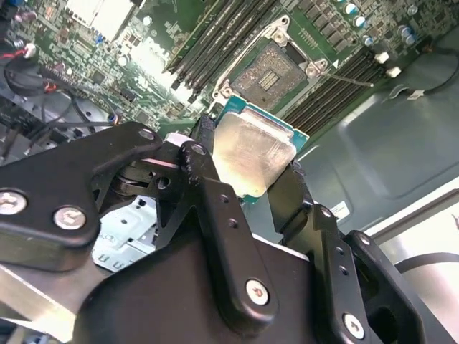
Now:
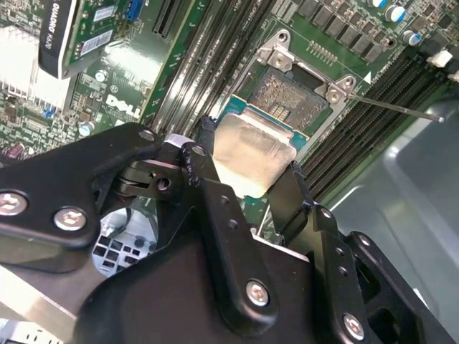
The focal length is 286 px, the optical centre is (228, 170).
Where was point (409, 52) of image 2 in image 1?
[364, 50]
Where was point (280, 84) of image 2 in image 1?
[276, 55]
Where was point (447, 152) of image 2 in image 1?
[377, 122]
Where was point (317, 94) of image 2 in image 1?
[300, 68]
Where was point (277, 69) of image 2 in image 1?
[276, 43]
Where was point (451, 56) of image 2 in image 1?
[388, 57]
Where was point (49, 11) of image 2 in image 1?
out of view
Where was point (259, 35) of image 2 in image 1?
[269, 16]
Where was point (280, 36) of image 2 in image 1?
[283, 20]
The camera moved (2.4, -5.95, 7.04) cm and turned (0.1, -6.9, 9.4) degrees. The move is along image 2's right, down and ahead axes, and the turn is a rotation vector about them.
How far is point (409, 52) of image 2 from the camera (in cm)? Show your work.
Same point in image 1: (364, 50)
Lens distortion: small
With the camera's turn undone = (364, 50) rotated by (-0.1, 6.9, -9.4) degrees = (385, 18)
Shift in y = 18 - 52 = -34 px
Pixels from centre = 18 - 170 = -152 px
Depth = (focal length × move down - pixels from centre × move ahead) / shift = (286 × (-5.95) - (-152) × 7.04) / (-34) = (-1701.7 - (-1070.08)) / (-34) = -631.62 / (-34) = 18.6 cm
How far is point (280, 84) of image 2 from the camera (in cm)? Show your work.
Same point in image 1: (276, 55)
Lens distortion: small
With the camera's turn undone = (276, 55) rotated by (-0.1, 6.9, -9.4) degrees = (292, 44)
Shift in y = 44 - 84 = -40 px
Pixels from centre = 44 - 170 = -126 px
Depth = (focal length × move down - pixels from centre × move ahead) / shift = (286 × (-5.95) - (-126) × 7.04) / (-40) = (-1701.7 - (-887.04)) / (-40) = -814.66 / (-40) = 20.4 cm
